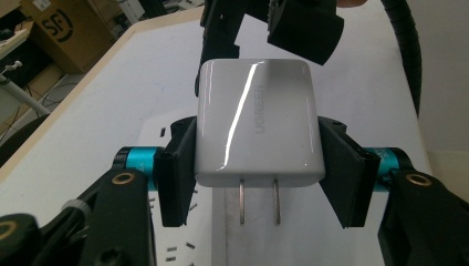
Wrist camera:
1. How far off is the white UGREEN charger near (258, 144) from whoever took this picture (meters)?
Approximately 0.079 m.
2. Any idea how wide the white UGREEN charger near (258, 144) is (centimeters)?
Around 4.2 cm, I'd say.
